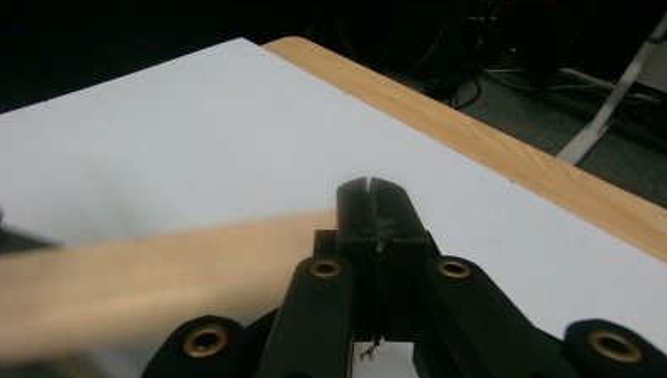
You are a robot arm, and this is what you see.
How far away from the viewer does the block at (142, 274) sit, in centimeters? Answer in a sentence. I'd estimate 11 centimeters.
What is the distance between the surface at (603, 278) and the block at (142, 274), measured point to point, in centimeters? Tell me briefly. Approximately 30 centimeters.
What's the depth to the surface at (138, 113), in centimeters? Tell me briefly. Around 38 centimeters.
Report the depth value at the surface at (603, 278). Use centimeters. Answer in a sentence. Its depth is about 26 centimeters.
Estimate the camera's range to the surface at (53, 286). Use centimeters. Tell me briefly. Somewhere near 11 centimeters.
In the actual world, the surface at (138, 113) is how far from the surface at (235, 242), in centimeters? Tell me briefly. ~33 centimeters
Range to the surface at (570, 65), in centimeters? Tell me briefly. Roughly 185 centimeters from the viewpoint.
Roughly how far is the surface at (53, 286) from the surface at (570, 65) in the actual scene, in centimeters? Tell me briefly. Estimated: 225 centimeters.
